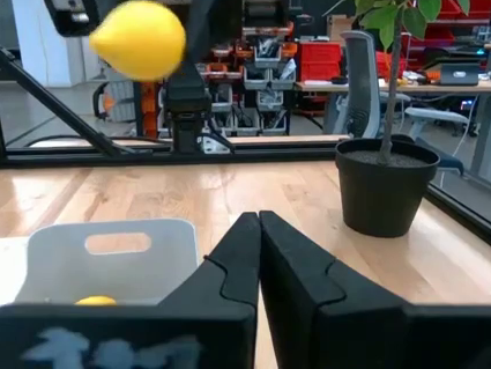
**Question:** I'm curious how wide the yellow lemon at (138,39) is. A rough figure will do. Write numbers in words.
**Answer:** five centimetres

